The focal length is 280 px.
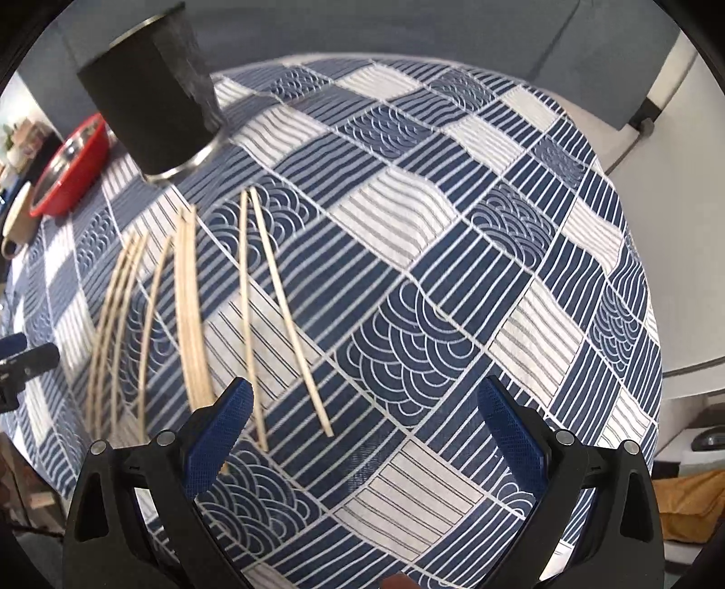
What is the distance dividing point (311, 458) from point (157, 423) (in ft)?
0.391

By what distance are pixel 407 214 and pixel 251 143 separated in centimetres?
16.8

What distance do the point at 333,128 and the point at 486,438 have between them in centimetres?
29.0

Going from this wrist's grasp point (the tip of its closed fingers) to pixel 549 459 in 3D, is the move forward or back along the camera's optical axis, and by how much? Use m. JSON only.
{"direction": "back", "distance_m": 0.074}

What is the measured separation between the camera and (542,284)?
18.8cm

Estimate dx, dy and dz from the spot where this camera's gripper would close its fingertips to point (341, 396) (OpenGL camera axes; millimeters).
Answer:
(-13, -21, -34)

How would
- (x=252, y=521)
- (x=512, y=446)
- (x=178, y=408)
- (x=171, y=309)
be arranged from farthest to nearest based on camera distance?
1. (x=171, y=309)
2. (x=178, y=408)
3. (x=252, y=521)
4. (x=512, y=446)

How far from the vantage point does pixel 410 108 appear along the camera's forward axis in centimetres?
24.5

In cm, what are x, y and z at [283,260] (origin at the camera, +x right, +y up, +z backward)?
(-5.5, 2.9, -18.8)

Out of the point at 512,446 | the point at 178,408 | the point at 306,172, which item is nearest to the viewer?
the point at 512,446

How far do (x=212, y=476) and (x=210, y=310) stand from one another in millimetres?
135

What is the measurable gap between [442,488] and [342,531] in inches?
2.79

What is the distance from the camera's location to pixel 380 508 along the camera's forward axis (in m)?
0.141

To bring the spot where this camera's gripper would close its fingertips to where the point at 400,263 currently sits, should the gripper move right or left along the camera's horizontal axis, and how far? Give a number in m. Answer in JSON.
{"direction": "right", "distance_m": 0.025}

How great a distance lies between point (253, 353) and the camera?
16.9 cm

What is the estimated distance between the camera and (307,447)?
15.3cm

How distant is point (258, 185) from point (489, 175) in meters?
0.205

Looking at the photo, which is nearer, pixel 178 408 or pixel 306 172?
pixel 178 408

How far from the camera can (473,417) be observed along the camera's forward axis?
6.30 inches

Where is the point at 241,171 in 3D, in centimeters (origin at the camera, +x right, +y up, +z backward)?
(-10.7, 11.6, -21.3)

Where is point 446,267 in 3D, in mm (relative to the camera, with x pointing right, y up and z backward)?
(59, 25, -189)

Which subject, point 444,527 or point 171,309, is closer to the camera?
point 444,527

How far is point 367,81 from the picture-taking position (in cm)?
26.0

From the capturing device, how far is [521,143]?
24.0 centimetres

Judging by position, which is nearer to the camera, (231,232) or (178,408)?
(178,408)

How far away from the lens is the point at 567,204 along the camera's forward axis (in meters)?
0.217

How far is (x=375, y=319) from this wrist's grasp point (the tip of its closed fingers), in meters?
0.055
